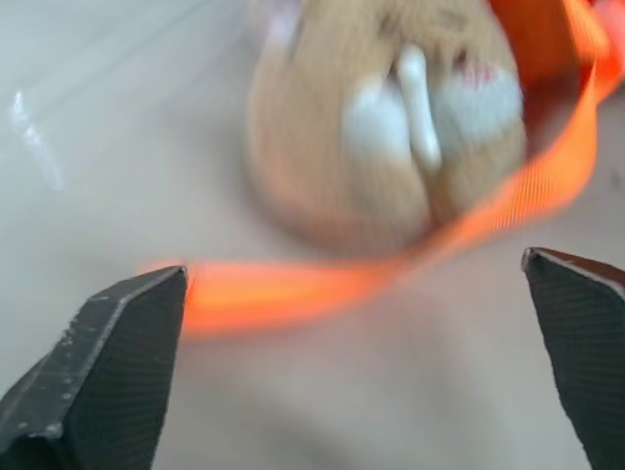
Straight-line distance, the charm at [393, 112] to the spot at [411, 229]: 0.03m.
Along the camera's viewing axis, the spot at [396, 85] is 0.13m out.
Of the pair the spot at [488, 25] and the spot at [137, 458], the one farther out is the spot at [488, 25].
